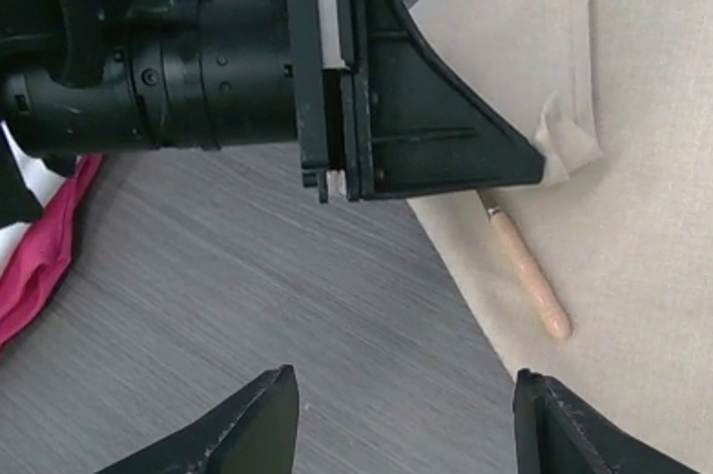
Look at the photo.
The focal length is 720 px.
1. am i left of the pink cloth located at [42, 257]
(Y/N)
N
2. The pink cloth located at [42, 257]: how far in front of the fingers, along the direction the hand points (cm)? Number only.
23.3
